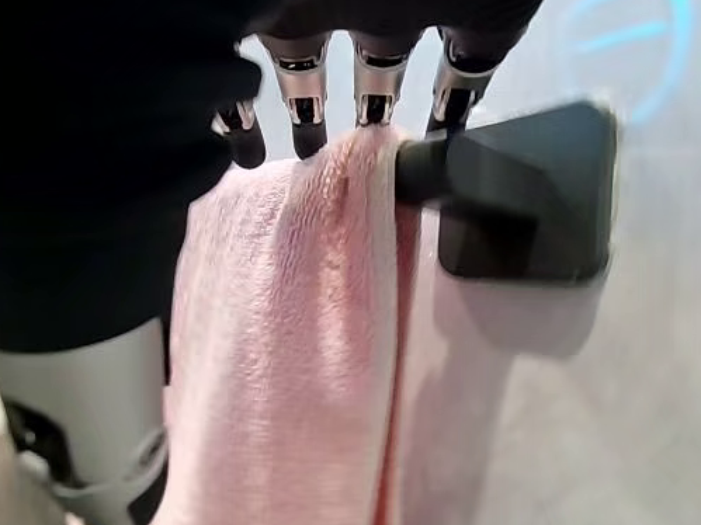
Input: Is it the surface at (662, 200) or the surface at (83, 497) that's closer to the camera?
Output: the surface at (83, 497)
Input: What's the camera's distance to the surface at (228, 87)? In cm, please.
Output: about 6.6 centimetres
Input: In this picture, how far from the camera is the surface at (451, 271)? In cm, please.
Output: about 22.3 centimetres
